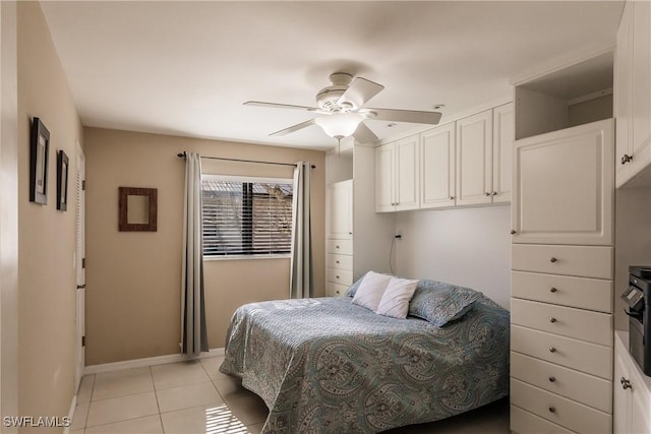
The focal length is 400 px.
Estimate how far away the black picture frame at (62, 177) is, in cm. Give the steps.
Opposite edges: (63, 150), (63, 211)
Physical size ≈ 36.9 cm
Size in the image = 211 − 150 = 61 px
Distance from the camera = focal length × physical size ÷ size in the image = 400 × 36.9 ÷ 61 = 242.0 cm
